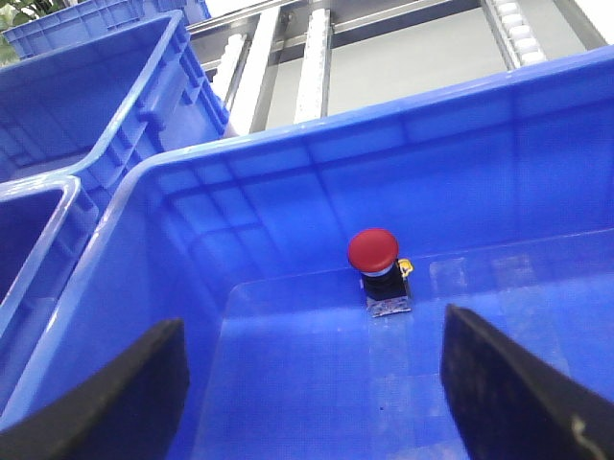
Query: Going 400 mm along the direction the fingers point: short of the red button at (374,248) still? Reply YES or NO.
Result: NO.
Query: Tell me the sideways distance I'd have to cover to line up with the red button at (374,248). Reply in plain English.
Result: Laterally, the red button at (374,248) lies away from the gripper tips by 48 mm right.
Query: Determine whether the crate at (224,235) is positioned to the right of the gripper in the frame. Reply YES or NO.
Result: NO.
Query: How much approach distance remains between the fingertips and the crate at (224,235)? Reply in plain English.
Result: Projected onto the approach axis, the distance from the fingertips to the crate at (224,235) comes to 289 mm.
